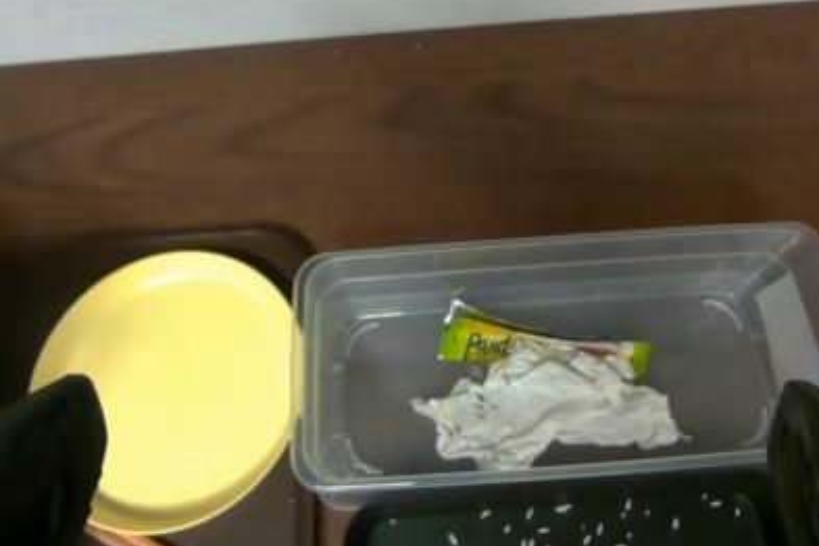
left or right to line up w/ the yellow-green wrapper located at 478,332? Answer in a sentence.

With respect to the fingers, the yellow-green wrapper located at 478,332 is located on the right.

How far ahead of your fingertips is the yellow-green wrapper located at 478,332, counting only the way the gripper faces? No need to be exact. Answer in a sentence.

The axial distance from the jaws to the yellow-green wrapper located at 478,332 is 31 centimetres.

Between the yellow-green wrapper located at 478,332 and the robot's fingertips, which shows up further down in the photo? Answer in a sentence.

The robot's fingertips are further down in the photo.

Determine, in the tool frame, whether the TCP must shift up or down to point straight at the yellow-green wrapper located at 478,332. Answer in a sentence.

To aim directly at the yellow-green wrapper located at 478,332, the end effector must shift, in its own frame, down.

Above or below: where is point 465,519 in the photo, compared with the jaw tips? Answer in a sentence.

In the photo, point 465,519 is below the jaw tips.

